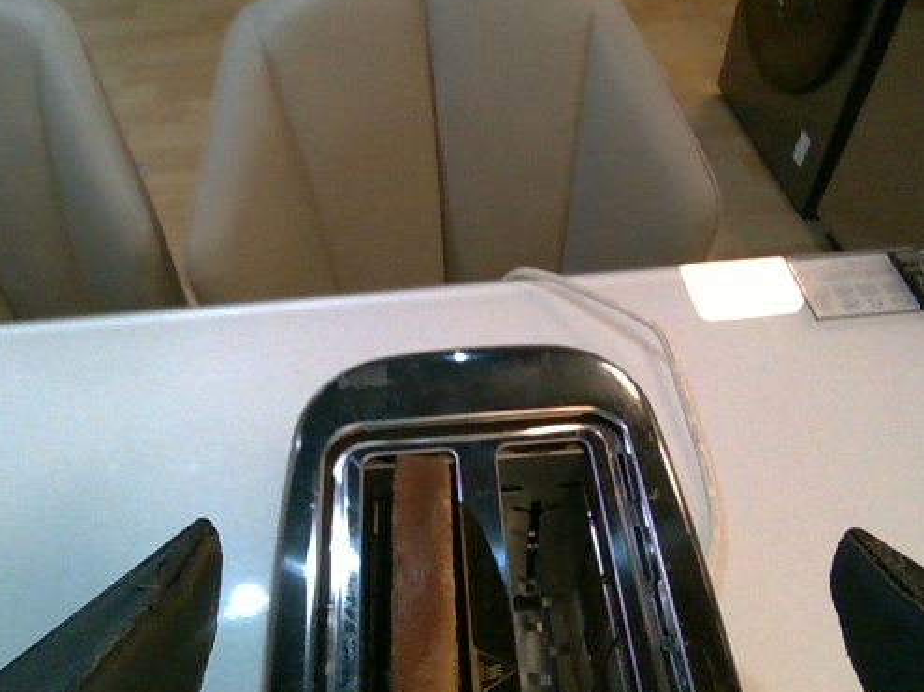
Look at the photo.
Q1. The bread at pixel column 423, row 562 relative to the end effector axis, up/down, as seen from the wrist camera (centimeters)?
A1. 9 down

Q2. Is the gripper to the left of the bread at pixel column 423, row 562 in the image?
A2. no

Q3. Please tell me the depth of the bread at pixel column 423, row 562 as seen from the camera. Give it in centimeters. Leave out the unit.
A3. 23

